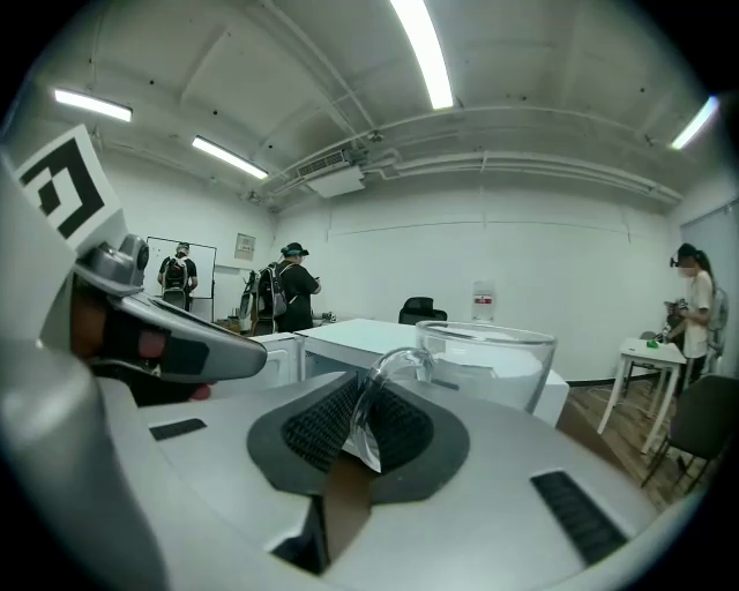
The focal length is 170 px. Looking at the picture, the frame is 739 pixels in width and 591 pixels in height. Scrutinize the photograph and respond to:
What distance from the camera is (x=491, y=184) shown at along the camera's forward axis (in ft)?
6.385

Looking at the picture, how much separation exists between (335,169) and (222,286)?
3.260 metres

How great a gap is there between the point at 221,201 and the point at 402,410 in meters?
4.580

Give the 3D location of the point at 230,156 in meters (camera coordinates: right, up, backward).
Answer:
(-1.905, 1.877, -1.678)

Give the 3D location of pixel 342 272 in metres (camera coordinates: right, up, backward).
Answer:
(-0.435, 0.317, -2.984)

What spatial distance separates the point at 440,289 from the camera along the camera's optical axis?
88.16 inches

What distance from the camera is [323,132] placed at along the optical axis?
6.768 ft

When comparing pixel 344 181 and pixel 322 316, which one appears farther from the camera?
pixel 344 181

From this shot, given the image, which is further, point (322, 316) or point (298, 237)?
point (298, 237)

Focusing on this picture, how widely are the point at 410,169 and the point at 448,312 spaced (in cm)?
200.4

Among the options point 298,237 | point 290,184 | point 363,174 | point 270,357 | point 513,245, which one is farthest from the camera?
point 298,237

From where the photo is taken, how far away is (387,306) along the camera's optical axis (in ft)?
8.456

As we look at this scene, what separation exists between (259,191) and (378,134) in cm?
298.3

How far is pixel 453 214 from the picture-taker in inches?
86.66

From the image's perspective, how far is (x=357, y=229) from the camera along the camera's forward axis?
290.2cm

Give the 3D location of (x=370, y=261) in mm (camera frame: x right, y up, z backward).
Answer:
(41, 476, -2752)

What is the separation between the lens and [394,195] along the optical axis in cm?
261.9

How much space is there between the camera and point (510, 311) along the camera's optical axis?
71.09 inches

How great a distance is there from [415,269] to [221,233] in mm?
3900

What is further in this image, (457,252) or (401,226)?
(401,226)

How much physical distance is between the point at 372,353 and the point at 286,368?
0.586 feet

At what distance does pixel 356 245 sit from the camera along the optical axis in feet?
9.484

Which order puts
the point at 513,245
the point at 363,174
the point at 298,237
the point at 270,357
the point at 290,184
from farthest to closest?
the point at 298,237 > the point at 290,184 > the point at 363,174 > the point at 513,245 > the point at 270,357
